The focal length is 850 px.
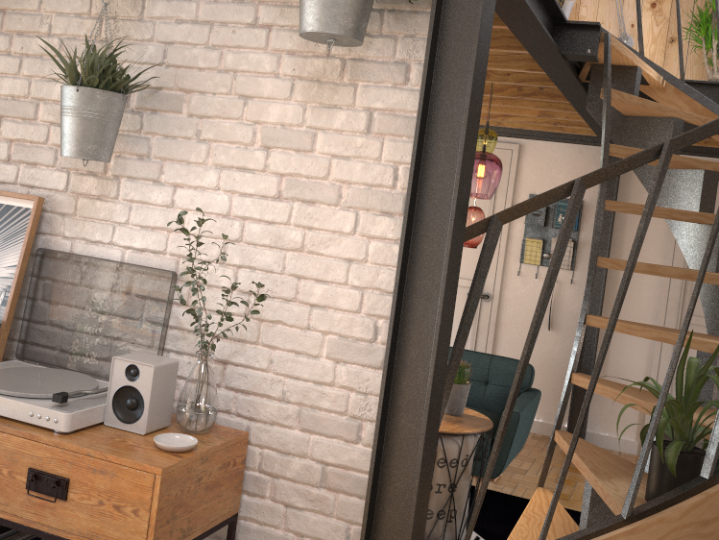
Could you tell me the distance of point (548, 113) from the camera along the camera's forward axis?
5544 millimetres

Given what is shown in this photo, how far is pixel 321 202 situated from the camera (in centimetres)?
242

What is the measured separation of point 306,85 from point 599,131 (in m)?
3.72

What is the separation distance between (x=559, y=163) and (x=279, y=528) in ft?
16.3

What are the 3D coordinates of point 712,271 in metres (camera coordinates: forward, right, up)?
(3.35, 1.41, -0.01)

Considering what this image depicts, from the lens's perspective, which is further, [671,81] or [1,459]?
[671,81]

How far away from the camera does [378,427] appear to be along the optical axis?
2.27 m

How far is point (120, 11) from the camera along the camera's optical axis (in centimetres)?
265

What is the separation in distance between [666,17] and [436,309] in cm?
514

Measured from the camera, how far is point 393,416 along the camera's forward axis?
2314 mm

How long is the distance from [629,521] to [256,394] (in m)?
1.09

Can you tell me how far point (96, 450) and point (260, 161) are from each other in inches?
35.3

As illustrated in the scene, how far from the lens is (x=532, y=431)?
6.94m

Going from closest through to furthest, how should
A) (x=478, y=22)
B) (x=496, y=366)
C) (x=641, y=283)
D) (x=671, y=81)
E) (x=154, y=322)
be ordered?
(x=478, y=22) → (x=154, y=322) → (x=671, y=81) → (x=496, y=366) → (x=641, y=283)

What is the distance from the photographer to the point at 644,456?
235 centimetres

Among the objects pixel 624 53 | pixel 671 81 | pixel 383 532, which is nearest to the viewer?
pixel 383 532

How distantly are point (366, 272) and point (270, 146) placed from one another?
1.55 ft

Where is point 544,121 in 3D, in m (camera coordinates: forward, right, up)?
(5.95, 1.32, 1.05)

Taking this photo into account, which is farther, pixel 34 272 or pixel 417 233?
pixel 34 272

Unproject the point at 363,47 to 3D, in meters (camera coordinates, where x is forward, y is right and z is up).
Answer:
(2.36, 0.01, 0.63)

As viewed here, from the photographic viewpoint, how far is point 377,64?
2344mm

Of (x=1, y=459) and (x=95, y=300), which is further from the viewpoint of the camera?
(x=95, y=300)

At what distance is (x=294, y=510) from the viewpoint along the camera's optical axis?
2471mm
